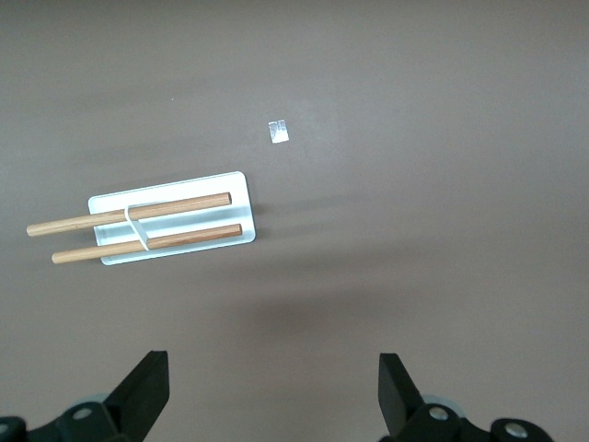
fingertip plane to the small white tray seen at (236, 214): 376 mm
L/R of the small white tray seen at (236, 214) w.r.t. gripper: left
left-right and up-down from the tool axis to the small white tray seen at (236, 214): left 82 mm, up 46 mm
